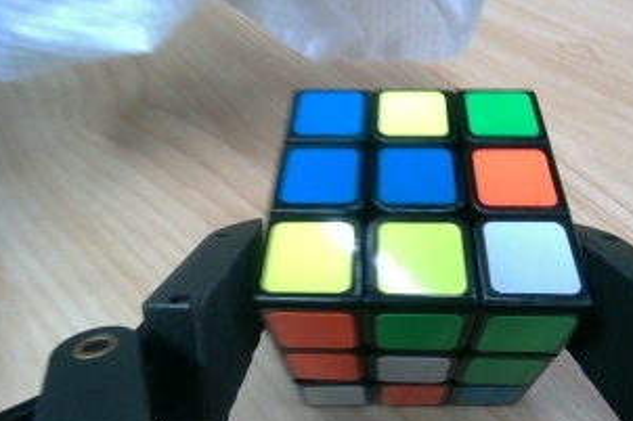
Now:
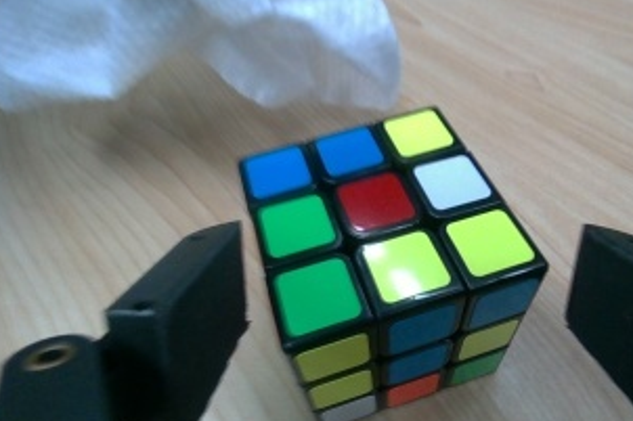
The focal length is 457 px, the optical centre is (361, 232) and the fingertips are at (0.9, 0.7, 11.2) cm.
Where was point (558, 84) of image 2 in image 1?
[615, 55]
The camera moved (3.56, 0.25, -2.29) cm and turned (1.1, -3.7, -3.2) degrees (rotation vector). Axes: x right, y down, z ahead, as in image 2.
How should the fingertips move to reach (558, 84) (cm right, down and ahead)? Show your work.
In image 1: (615, 55)
Lens distortion: small
With the camera's turn undone = (615, 55) rotated by (-1.1, 3.7, 3.2) degrees = (663, 74)
Shift in x = 663 − 558 = 105 px
Pixels from centre = 663 − 361 = 302 px
Depth = (focal length × move right − pixels from centre × move ahead) / shift = (457 × 3.56 − 302 × (-2.29)) / 105 = (1626.92 − (-691.58)) / 105 = 2318.5 / 105 = 22.1 cm
Right of the camera = (x − centre x) × depth / focal length = (558 − 361) × 22.1 / 457 = 9.5 cm
Down from the camera = (y − centre y) × depth / focal length = (84 − 232) × 22.1 / 457 = -7.2 cm
From the fingertips = (right, down, depth) − fingertips = (9.5, -7.2, 22.1) − (0.9, 0.7, 11.2) = (8.6, -7.9, 10.9) cm
Between the fingers? no
